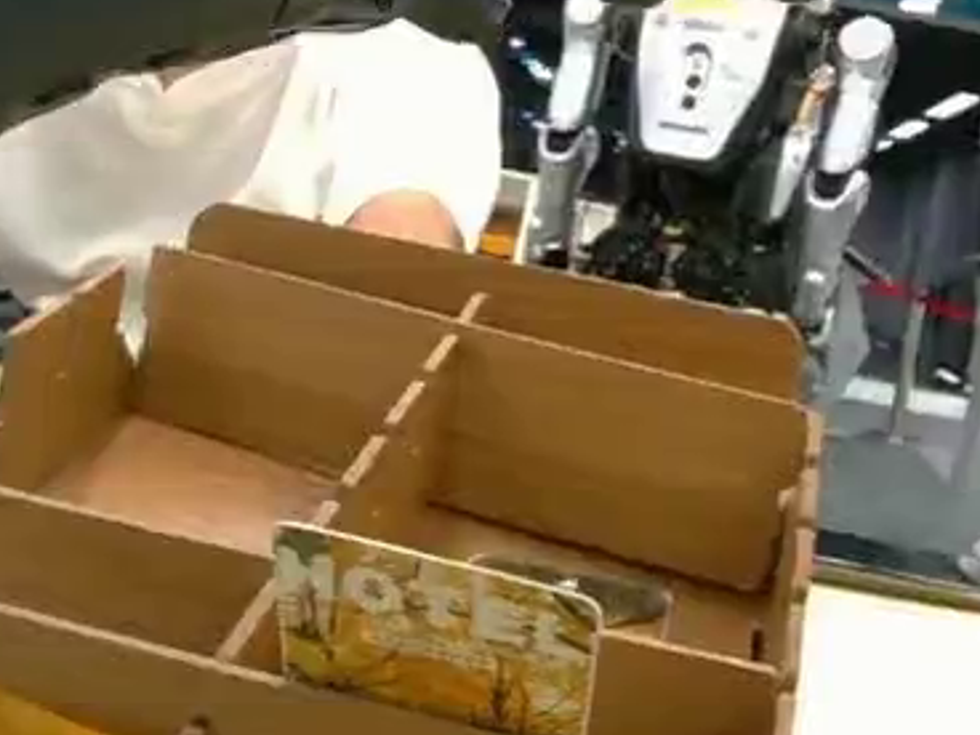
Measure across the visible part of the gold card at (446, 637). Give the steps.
True size ≈ 4.8 cm
Edge pixels: (278, 594), (593, 676)
Size in pixels = √((593 − 278)² + (676 − 594)²) = 325 px
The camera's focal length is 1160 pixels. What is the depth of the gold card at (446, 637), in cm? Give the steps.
Distance = focal length × true size / size in pixels = 1160 × 4.8 / 325 = 17.1 cm
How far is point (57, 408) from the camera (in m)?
0.299
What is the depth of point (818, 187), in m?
2.193
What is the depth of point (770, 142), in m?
2.246
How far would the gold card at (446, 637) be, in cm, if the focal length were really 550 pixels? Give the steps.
Distance = focal length × true size / size in pixels = 550 × 4.8 / 325 = 8.1 cm
